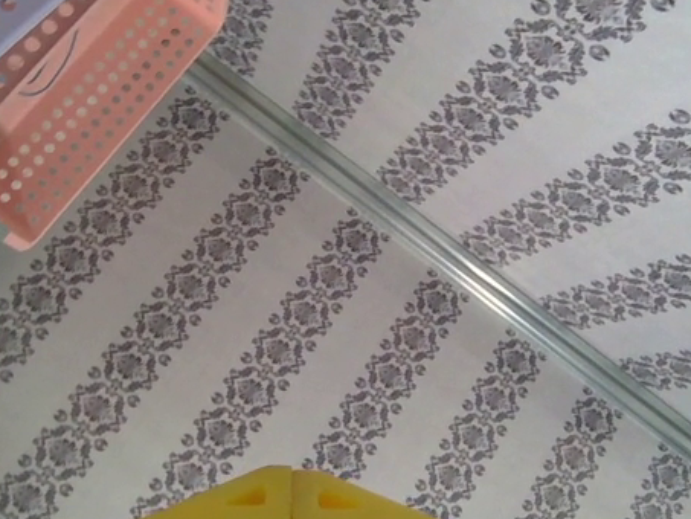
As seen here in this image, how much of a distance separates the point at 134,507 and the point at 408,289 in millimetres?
428

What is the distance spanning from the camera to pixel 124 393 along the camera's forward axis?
0.67 metres

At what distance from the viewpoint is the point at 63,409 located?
0.65m

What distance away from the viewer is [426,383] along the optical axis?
783 mm

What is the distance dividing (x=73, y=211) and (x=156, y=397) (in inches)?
9.70

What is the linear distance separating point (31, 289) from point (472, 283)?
0.55 metres

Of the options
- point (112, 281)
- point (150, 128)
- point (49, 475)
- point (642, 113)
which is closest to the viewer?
point (642, 113)

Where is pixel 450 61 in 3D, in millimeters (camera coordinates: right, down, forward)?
(94, -179, 561)

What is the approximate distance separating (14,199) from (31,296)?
20.2 cm

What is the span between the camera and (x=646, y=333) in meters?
0.74

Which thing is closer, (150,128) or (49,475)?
(49,475)

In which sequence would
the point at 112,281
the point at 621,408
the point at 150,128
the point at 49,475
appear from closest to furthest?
the point at 49,475 < the point at 112,281 < the point at 150,128 < the point at 621,408

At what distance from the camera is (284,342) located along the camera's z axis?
0.74 metres

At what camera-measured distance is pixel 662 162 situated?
526 millimetres

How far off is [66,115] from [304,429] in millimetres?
442

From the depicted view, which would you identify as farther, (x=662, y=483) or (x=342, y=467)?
(x=662, y=483)

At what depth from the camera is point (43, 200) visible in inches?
20.17

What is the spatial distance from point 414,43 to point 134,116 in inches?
10.52

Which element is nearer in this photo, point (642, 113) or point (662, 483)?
point (642, 113)

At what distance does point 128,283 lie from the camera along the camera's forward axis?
2.307ft

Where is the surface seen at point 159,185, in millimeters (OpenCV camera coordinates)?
(-235, -93, 740)

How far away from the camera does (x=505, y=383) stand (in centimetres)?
81.4

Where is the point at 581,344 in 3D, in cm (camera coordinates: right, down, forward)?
(31.5, 11.4, 83.2)
